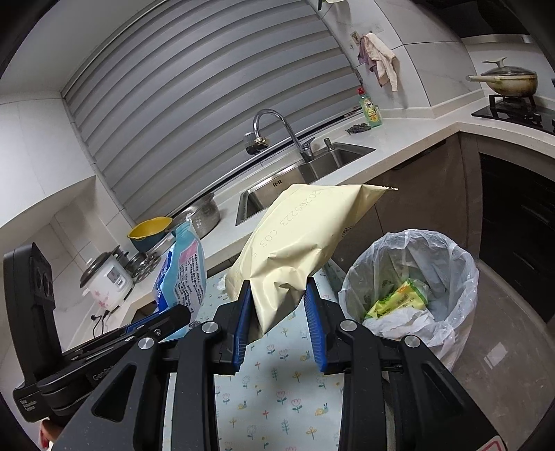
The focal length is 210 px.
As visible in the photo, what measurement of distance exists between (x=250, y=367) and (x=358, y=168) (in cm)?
60.3

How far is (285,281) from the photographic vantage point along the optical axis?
10.9 cm

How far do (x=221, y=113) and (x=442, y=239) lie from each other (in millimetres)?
1126

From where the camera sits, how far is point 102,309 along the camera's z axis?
29.03 inches

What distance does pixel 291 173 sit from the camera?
106.8 cm

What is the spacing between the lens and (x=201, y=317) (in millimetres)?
526

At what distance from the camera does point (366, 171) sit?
596 millimetres

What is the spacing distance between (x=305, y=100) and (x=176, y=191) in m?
0.91

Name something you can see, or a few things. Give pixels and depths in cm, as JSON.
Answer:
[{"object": "pale yellow bag", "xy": [297, 239], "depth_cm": 11.4}, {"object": "blue packet", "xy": [181, 270], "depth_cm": 15.7}, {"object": "trash bin", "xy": [451, 264], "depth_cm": 30.2}]

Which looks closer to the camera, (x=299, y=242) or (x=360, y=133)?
(x=299, y=242)

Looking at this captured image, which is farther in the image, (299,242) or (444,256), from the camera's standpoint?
(444,256)

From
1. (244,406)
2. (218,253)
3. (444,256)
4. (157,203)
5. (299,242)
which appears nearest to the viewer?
(299,242)

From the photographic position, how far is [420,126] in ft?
2.16

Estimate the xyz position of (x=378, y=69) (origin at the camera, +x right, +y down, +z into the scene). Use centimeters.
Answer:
(47.4, -77.7, 71.3)

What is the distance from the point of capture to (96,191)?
1016 millimetres

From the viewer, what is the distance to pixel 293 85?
974mm

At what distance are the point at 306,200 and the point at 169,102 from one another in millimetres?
1222

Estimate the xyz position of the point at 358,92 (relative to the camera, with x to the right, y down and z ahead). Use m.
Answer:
(0.410, -0.724, 0.874)
